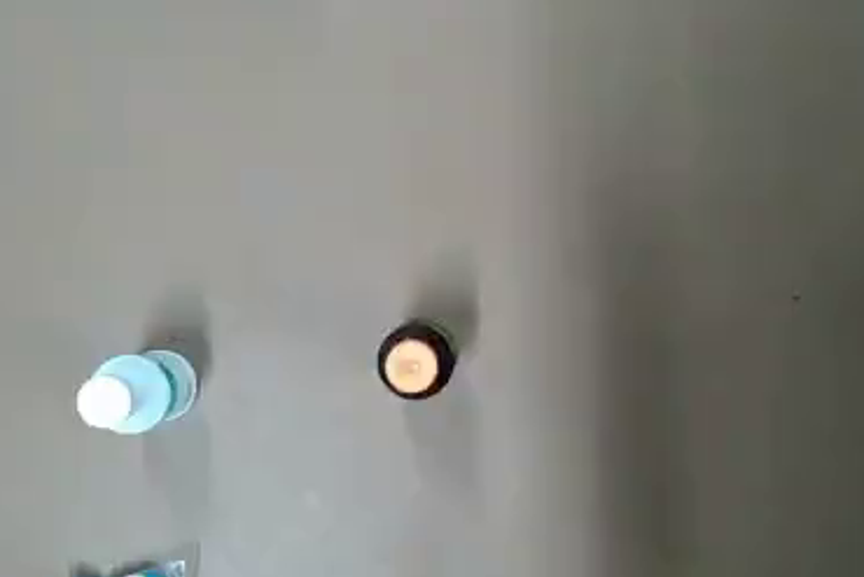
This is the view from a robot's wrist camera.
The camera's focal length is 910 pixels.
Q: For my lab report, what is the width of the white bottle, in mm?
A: 43 mm
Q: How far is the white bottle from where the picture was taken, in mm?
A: 507 mm
